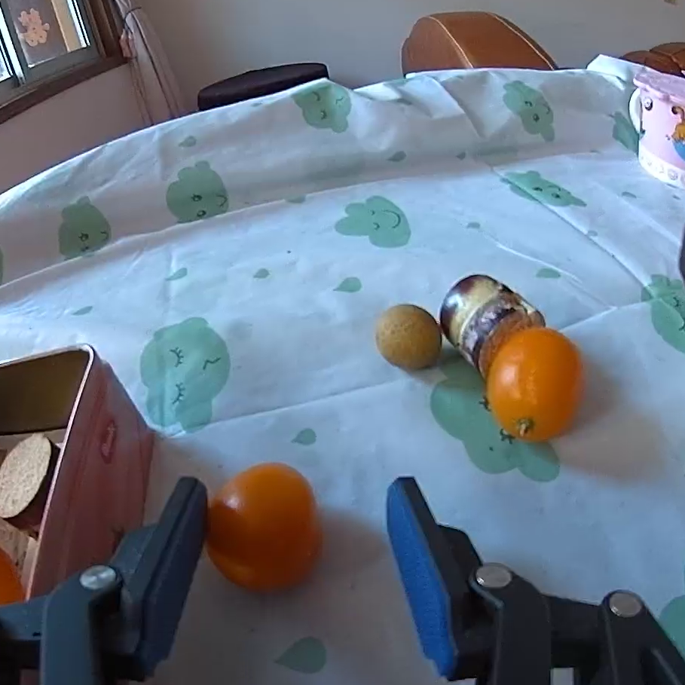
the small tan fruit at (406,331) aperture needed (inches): 1.0
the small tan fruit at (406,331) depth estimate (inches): 6.8
